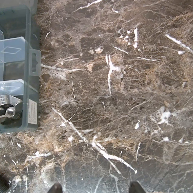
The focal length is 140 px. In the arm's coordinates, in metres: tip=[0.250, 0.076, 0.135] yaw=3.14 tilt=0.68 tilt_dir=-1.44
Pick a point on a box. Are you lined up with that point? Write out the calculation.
Box: pixel (34, 87)
Where the gripper would land if lowered straight down: (104, 163)
Error right in the image ≈ -0.109 m
Error up in the image ≈ 0.114 m
Image right, in the arm's axes = (cos(yaw), sin(yaw)) = (cos(3.14), sin(3.14)) = (-1.000, 0.002)
Image up, in the arm's axes = (-sin(yaw), cos(yaw)) = (-0.002, -1.000)
Move = error right * image right + error up * image up = -0.109 * (-1.000, 0.002) + 0.114 * (-0.002, -1.000) = (0.109, -0.114) m
Target = tip + move = (0.250, 0.076) + (0.109, -0.114) = (0.359, -0.038) m
Distance to move = sqrt(0.109^2 + (-0.114)^2) = 0.158 m
Lined up (within 0.02 m)? 0.158 >= 0.02, so no
